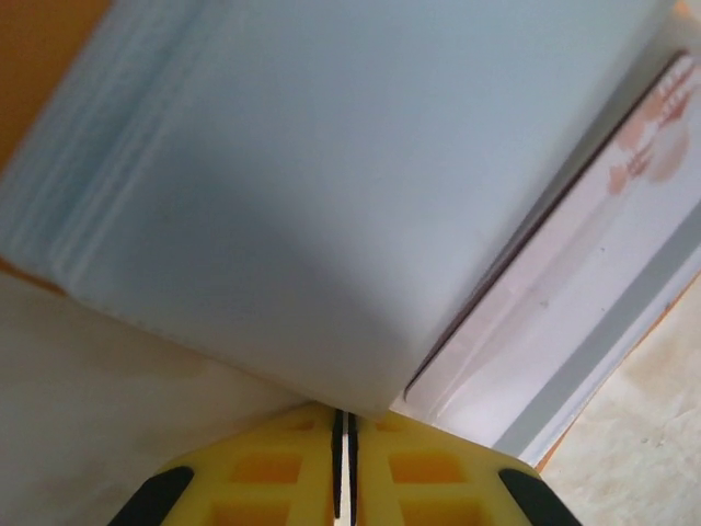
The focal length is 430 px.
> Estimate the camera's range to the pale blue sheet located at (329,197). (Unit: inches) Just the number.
2.5
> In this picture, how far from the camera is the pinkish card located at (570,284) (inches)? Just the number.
3.8
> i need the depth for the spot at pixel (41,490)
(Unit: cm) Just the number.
7.1
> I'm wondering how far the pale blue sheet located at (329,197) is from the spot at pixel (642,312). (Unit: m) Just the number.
0.095
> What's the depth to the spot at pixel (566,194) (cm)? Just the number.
8.6
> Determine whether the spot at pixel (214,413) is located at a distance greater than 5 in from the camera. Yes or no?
No.
